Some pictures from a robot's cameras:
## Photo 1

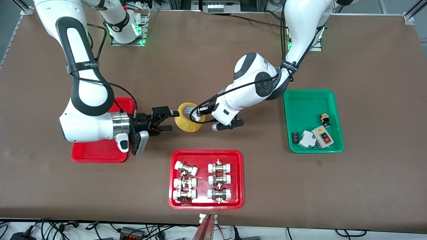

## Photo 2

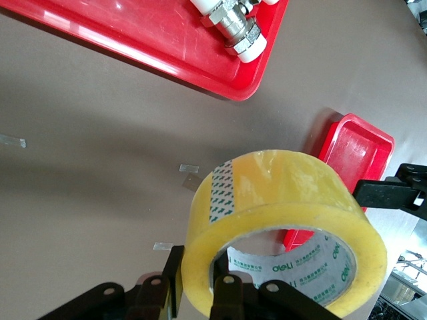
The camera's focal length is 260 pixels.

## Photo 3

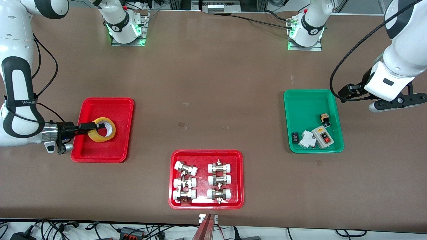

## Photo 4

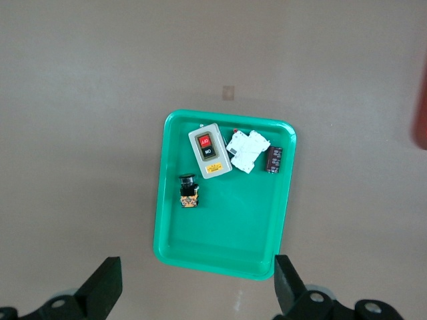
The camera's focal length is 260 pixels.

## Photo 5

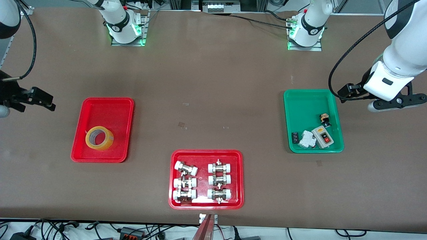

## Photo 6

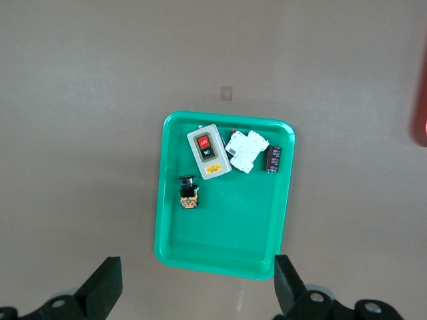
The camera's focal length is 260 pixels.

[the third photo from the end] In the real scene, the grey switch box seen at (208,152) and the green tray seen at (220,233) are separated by 7.4 inches, point to point.
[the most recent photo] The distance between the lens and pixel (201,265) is 21.6 inches.
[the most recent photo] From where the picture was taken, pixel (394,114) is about 19.3 inches away.
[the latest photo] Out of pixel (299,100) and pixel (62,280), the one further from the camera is pixel (62,280).
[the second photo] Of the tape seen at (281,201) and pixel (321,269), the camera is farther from pixel (321,269).
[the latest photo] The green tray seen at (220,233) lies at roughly 22.1 inches from the camera.
